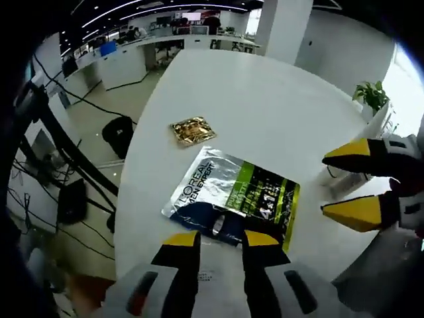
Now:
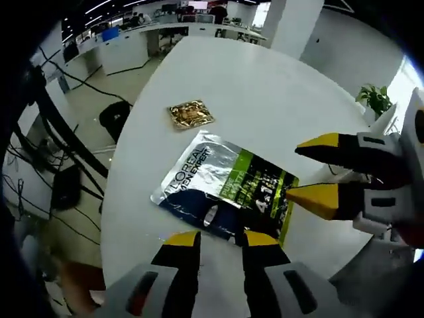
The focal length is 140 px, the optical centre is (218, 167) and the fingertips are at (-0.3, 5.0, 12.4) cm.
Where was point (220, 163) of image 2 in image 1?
[224, 176]
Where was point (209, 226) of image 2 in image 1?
[218, 234]
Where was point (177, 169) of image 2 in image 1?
[185, 184]
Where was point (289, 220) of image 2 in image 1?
[293, 225]
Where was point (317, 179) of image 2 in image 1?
[317, 183]
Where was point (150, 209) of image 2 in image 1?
[161, 222]
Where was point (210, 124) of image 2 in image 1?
[212, 140]
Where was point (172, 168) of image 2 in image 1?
[180, 183]
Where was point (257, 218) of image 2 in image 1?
[261, 224]
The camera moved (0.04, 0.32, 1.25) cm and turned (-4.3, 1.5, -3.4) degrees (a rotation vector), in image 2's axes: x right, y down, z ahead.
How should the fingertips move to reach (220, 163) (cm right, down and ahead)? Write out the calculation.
Same point in image 1: (224, 176)
Lens distortion: small
Corrected for the turn = (224, 176) rotated by (4.3, -1.5, 3.4) degrees = (220, 166)
Disparity in y = 166 − 163 = 3 px, too small to triangulate
Depth by eye ≈ 17.6 cm
Right of the camera = (x − centre x) × depth / focal length = (220 − 218) × 17.6 / 140 = 0.3 cm
Down from the camera = (y − centre y) × depth / focal length = (163 − 167) × 17.6 / 140 = -0.5 cm
Offset = (right, down, depth) − fingertips = (0.3, -0.5, 17.6) − (-0.3, 5.0, 12.4) = (0.6, -5.5, 5.2) cm
Between the fingers? no
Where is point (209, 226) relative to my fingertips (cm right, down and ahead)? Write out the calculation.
Same point in image 1: (218, 234)
Lens distortion: small
Corrected for the turn = (218, 234) rotated by (4.3, -1.5, 3.4) degrees = (211, 221)
Disparity in y = 221 − 226 = -5 px, too small to triangulate
Depth by eye ≈ 13.5 cm
Right of the camera ≈ -0.9 cm
Down from the camera ≈ 6.0 cm
Offset = (right, down, depth) − fingertips = (-0.9, 6.0, 13.5) − (-0.3, 5.0, 12.4) = (-0.6, 1.0, 1.1) cm
Between the fingers? maybe
